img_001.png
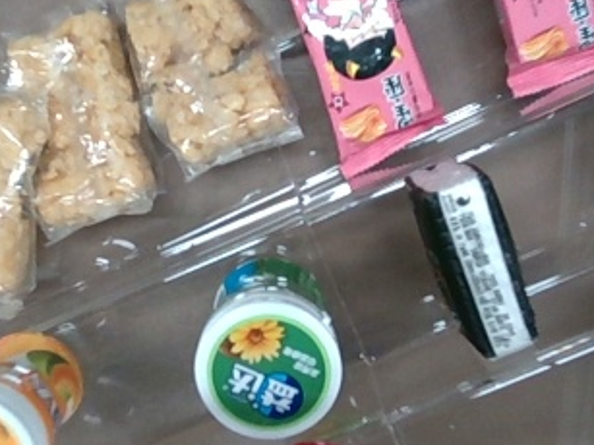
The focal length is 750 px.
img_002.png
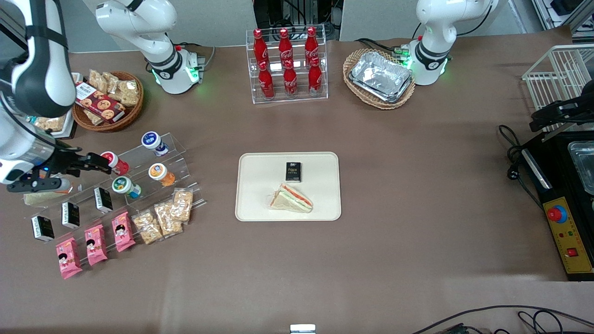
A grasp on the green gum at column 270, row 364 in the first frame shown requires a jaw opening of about 5.4 cm.
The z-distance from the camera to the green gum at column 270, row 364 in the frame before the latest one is 27.5 cm.
